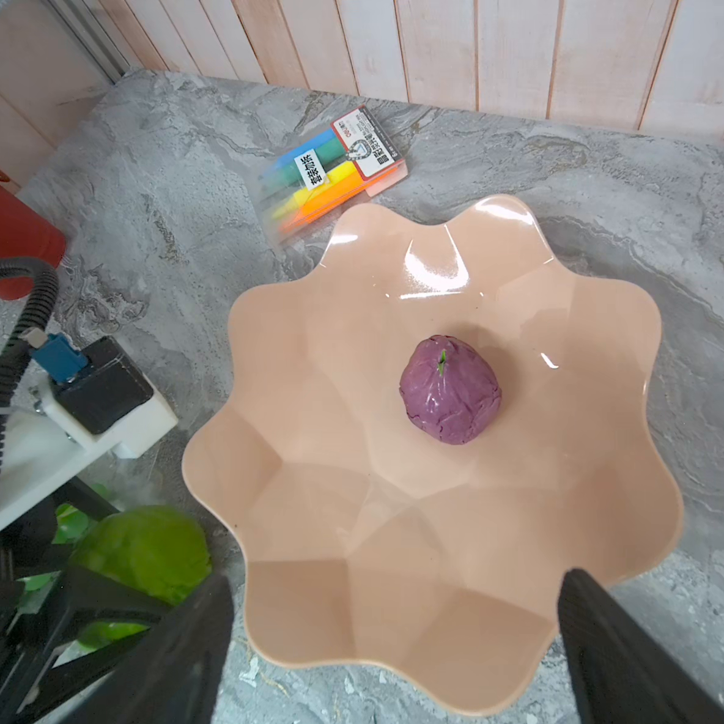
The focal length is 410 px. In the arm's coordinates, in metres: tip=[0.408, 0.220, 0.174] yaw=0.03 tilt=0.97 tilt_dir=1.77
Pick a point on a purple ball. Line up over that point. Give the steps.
Purple ball: pixel (450, 391)
Spot straight below the gripper: (451, 589)
Gap right in the picture: about 0.009 m
Gap up in the picture: about 0.089 m
Picture right, in the arm's axes = (cos(yaw), sin(yaw)) = (cos(0.03), sin(0.03)) = (1.000, 0.030)
Picture up, in the arm's axes = (-sin(yaw), cos(yaw)) = (-0.030, 1.000)
Move = gap right * picture right + gap up * picture up = 0.009 * (1.000, 0.030) + 0.089 * (-0.030, 1.000) = (0.006, 0.089) m
New position = tip + move = (0.408, 0.220) + (0.006, 0.089) = (0.414, 0.309) m
Distance to move = sqrt(0.006^2 + 0.089^2) = 0.089 m
Lined up before the move (within 0.02 m)? 0.089 >= 0.02, so no
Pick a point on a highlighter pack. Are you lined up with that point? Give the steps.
Highlighter pack: pixel (344, 159)
Spot straight below the gripper: (451, 589)
Gap right in the picture: about -0.071 m
Gap up in the picture: about 0.322 m
Picture right, in the arm's axes = (cos(yaw), sin(yaw)) = (cos(0.03), sin(0.03)) = (1.000, 0.030)
Picture up, in the arm's axes = (-sin(yaw), cos(yaw)) = (-0.030, 1.000)
Move = gap right * picture right + gap up * picture up = -0.071 * (1.000, 0.030) + 0.322 * (-0.030, 1.000) = (-0.081, 0.320) m
New position = tip + move = (0.408, 0.220) + (-0.081, 0.320) = (0.327, 0.540) m
Distance to move = sqrt((-0.081)^2 + 0.320^2) = 0.330 m
Lined up (within 0.02 m)? 0.330 >= 0.02, so no
